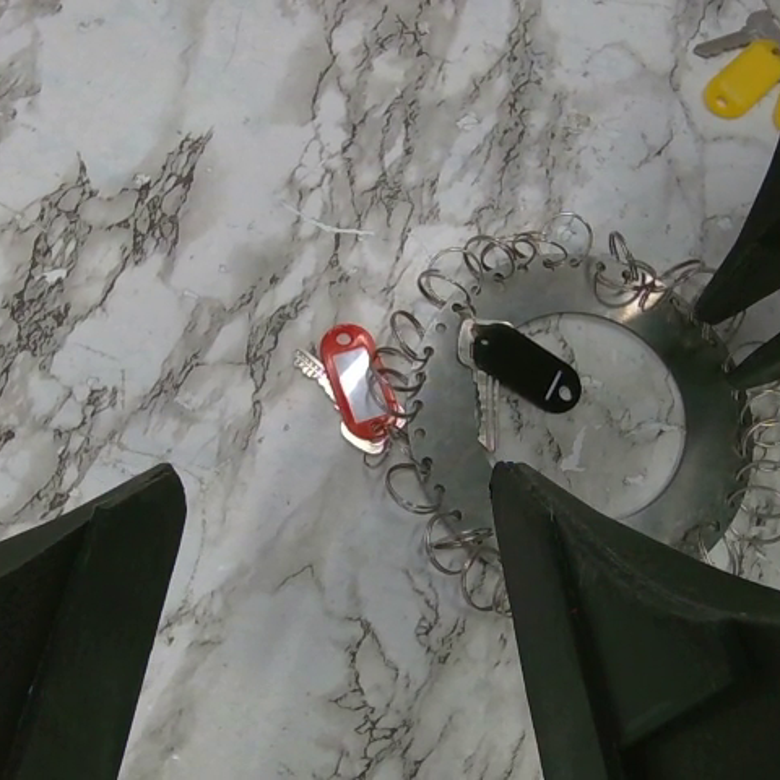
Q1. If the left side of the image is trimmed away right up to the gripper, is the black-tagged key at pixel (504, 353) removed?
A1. No

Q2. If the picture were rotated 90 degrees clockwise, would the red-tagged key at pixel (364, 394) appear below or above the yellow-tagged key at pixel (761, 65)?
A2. Above

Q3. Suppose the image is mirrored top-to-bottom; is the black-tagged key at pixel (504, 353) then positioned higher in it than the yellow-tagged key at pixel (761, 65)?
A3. Yes

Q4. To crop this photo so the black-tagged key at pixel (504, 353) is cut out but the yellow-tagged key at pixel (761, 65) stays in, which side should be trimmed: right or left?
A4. Left

